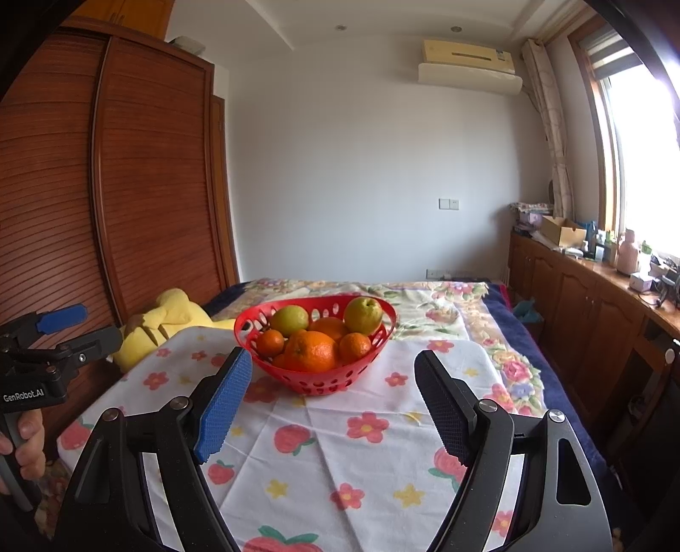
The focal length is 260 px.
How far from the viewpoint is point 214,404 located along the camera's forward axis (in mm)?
76

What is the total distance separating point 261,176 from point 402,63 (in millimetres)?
1607

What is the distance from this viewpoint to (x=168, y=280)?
39.04 inches

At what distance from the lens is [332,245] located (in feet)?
7.357

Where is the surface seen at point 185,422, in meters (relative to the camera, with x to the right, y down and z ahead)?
(-0.049, 0.046, 0.067)

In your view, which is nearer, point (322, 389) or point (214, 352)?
point (322, 389)

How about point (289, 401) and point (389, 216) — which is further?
point (389, 216)

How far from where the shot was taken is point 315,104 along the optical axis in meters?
1.835

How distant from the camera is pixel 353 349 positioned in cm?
32.4

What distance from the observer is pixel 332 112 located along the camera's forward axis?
1.834 m

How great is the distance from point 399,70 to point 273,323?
2236mm

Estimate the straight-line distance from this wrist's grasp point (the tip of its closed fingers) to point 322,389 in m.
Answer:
0.241

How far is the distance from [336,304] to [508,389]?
0.600m

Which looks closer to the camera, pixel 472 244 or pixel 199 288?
pixel 199 288

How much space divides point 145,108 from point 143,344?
940 mm

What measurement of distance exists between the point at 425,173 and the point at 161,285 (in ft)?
6.367

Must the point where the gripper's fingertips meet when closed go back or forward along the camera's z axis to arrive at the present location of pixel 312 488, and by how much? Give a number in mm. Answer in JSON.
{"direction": "forward", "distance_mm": 86}

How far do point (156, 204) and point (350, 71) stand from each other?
6.076 feet

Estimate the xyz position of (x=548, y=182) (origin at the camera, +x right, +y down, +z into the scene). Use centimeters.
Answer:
(188.4, -85.9, 158.1)

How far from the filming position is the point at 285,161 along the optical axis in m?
2.066

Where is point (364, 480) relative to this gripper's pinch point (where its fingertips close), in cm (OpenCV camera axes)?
(3.3, 18.2, 9.4)

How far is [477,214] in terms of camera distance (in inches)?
73.66

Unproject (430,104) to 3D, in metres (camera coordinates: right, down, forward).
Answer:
(0.781, -1.419, 1.641)

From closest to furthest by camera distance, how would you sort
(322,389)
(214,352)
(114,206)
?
(322,389), (214,352), (114,206)

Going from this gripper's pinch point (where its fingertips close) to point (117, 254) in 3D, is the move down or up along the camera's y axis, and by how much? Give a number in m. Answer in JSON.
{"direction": "up", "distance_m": 0.135}

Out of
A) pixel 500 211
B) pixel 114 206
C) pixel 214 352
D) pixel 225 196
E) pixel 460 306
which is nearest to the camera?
pixel 214 352

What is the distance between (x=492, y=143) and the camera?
64.15 inches
